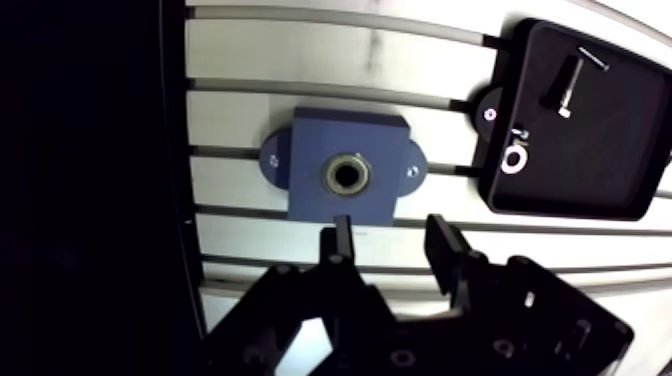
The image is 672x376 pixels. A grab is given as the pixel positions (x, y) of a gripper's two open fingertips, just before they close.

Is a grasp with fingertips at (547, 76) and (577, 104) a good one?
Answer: Yes

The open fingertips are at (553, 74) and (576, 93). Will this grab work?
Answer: Yes

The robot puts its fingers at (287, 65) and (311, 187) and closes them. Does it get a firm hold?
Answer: No

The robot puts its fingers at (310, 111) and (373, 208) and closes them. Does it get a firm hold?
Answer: No

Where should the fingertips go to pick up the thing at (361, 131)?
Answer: [[280, 158], [407, 168]]

